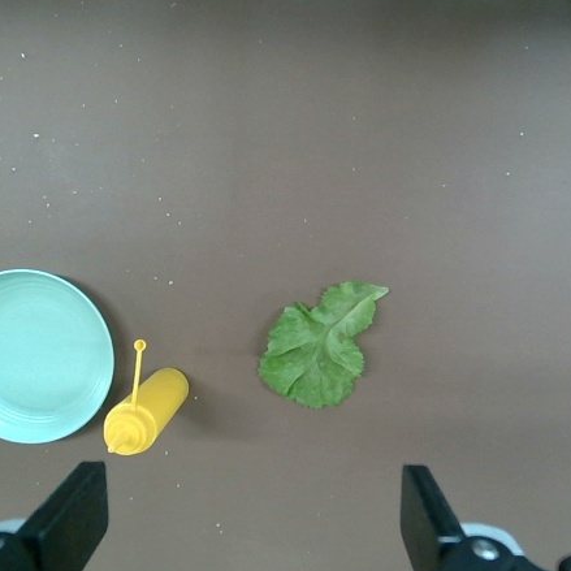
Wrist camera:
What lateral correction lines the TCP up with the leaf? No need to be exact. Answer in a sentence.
It comes to 4 centimetres right.

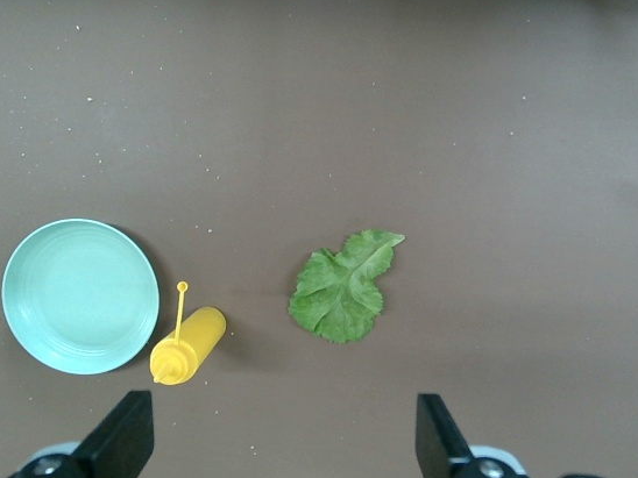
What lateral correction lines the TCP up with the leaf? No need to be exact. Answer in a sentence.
It comes to 4 centimetres right.

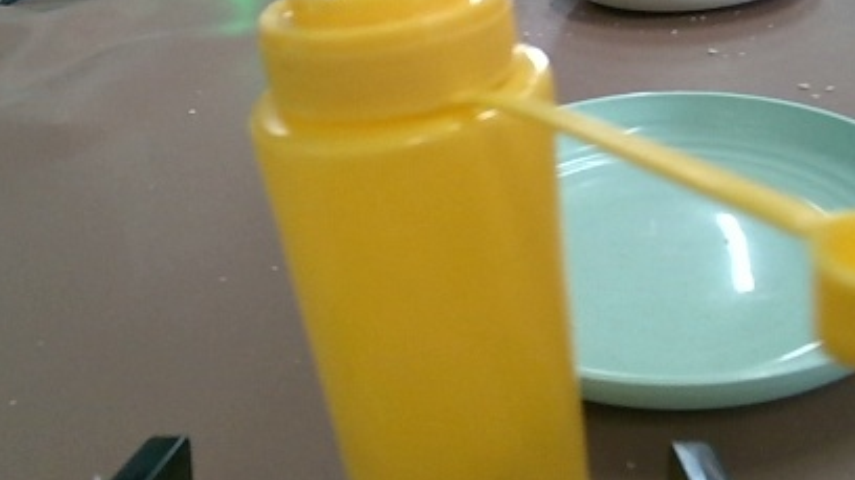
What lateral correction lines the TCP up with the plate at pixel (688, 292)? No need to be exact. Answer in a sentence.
It comes to 8 centimetres right.

